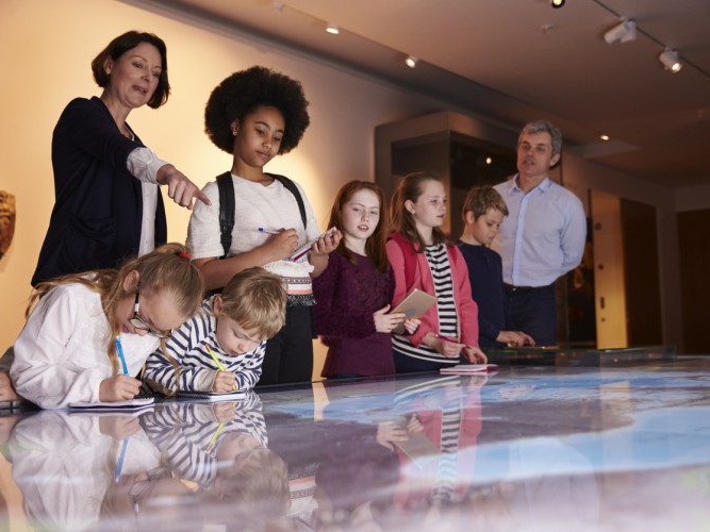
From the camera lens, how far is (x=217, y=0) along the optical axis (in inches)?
166

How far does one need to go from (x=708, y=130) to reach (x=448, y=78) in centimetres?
289

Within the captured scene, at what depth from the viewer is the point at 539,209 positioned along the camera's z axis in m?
3.23

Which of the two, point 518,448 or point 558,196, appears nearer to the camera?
point 518,448

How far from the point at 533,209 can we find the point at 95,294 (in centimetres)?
220

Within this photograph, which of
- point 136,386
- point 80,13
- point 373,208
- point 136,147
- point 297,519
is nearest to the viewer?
point 297,519

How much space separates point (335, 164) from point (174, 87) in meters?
1.34

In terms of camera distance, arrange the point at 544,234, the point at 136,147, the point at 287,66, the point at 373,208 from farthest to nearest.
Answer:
1. the point at 287,66
2. the point at 544,234
3. the point at 373,208
4. the point at 136,147

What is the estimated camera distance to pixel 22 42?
356 cm

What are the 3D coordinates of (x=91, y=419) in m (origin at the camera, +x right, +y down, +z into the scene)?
(-0.43, 0.25, 1.20)

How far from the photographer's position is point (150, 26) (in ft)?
13.5

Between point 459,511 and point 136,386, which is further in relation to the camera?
point 136,386

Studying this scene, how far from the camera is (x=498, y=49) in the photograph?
4705 mm

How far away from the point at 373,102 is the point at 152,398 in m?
4.38

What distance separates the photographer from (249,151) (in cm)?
211

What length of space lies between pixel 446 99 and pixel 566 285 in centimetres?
215

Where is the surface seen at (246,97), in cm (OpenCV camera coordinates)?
(-32, -50, 220)

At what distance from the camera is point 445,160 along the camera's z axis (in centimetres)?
516

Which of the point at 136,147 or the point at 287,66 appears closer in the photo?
the point at 136,147

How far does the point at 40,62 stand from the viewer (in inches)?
143

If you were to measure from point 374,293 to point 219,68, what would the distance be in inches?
103

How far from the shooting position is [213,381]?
1586 mm

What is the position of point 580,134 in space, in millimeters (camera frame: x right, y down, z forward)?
(2244, -1307, 7269)
